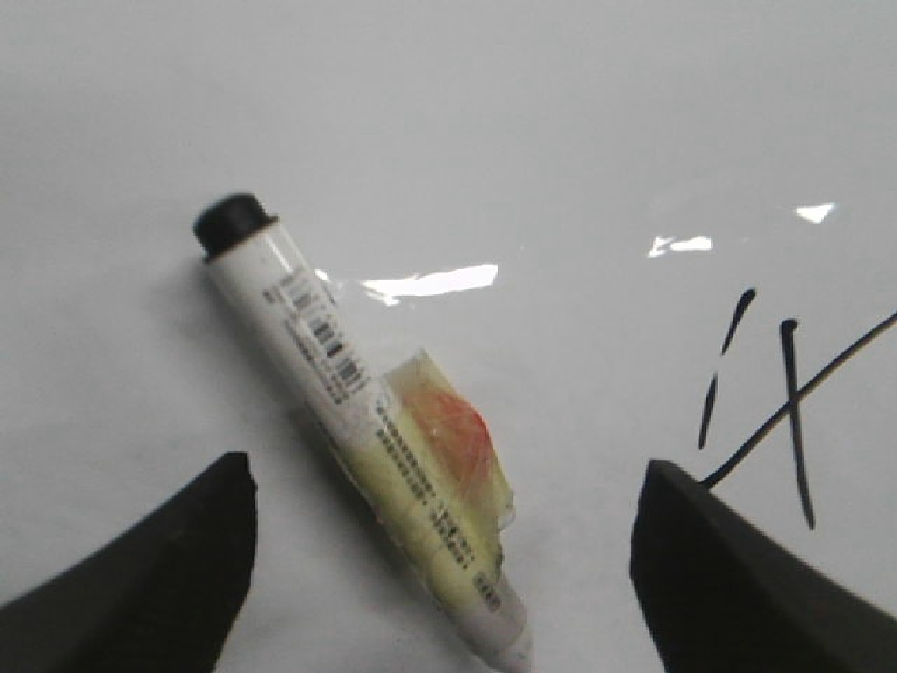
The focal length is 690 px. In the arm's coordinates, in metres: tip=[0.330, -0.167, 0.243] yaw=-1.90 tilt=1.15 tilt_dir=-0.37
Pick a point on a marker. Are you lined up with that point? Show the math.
Marker: at (381, 442)
Spot straight below the gripper: (426, 587)
Error right in the image ~ -0.012 m
Error up in the image ~ 0.016 m
Image right, in the arm's axes = (cos(yaw), sin(yaw)) = (cos(-1.90), sin(-1.90)) = (-0.323, -0.946)
Image up, in the arm's axes = (-sin(yaw), cos(yaw)) = (0.946, -0.323)
Move = error right * image right + error up * image up = -0.012 * (-0.323, -0.946) + 0.016 * (0.946, -0.323) = (0.019, 0.006) m
New position = tip + move = (0.330, -0.167) + (0.019, 0.006) = (0.349, -0.161) m
Distance to move = sqrt(0.019**2 + 0.006**2) = 0.01992 m
Lined up (within 0.02 m)? 0.01992 < 0.02, so yes
